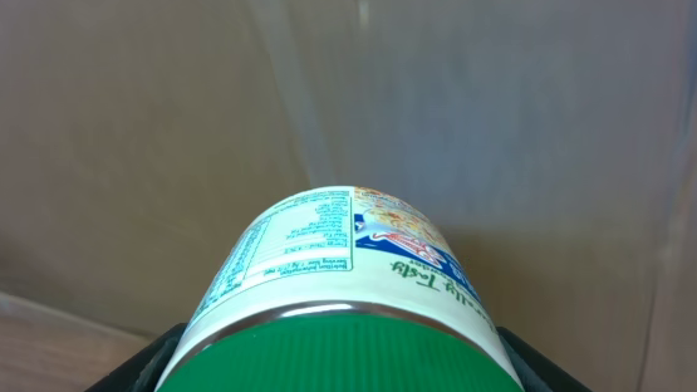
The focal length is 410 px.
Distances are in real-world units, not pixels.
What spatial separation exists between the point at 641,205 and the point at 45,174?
0.357 m

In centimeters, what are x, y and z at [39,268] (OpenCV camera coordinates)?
(-29.6, 6.9, 38.4)

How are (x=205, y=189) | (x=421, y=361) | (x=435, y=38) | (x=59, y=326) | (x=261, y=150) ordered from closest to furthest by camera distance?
(x=421, y=361)
(x=435, y=38)
(x=261, y=150)
(x=205, y=189)
(x=59, y=326)

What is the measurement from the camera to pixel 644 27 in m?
0.122

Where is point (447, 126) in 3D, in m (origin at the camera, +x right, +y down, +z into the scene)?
(0.039, -0.028, 0.161)

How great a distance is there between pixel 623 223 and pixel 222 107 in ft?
0.593

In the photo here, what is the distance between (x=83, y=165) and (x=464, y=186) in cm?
24.4

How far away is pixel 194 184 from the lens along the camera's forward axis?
236mm

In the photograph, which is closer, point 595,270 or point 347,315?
point 347,315

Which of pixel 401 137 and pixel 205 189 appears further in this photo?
pixel 205 189

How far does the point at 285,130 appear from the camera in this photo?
191 mm

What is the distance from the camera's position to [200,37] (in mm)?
180

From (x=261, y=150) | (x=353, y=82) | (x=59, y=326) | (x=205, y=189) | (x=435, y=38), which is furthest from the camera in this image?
(x=59, y=326)

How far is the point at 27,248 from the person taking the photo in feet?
1.217

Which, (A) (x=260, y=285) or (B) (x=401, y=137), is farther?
(B) (x=401, y=137)

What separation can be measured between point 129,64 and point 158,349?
175mm

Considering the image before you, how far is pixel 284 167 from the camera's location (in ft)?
0.669

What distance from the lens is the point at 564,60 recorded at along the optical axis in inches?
5.30

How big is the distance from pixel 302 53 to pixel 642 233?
0.152 metres

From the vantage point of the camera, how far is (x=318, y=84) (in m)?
0.172

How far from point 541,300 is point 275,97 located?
0.155 metres

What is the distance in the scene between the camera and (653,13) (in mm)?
120

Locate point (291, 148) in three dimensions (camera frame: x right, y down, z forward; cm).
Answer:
(-2.7, -2.3, 19.6)
